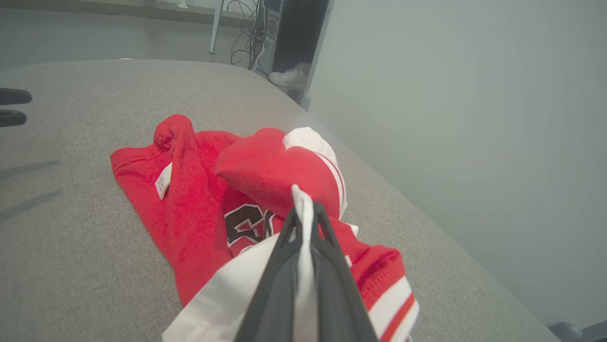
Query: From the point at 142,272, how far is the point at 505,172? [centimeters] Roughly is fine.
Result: 61 centimetres
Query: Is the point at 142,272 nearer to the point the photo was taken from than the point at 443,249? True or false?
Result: true
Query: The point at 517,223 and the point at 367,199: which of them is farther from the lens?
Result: the point at 517,223
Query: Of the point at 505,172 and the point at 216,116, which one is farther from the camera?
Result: the point at 505,172
